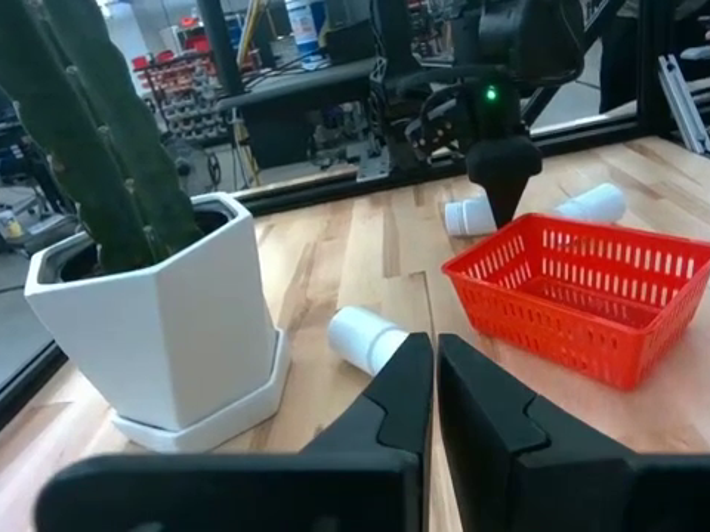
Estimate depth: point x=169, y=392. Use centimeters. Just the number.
30.2
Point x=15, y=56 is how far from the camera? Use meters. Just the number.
0.233
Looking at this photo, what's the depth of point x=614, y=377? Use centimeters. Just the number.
27.5
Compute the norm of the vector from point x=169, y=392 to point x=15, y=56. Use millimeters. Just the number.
193
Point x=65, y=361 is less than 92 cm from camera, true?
Yes.
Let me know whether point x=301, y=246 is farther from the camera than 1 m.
No.
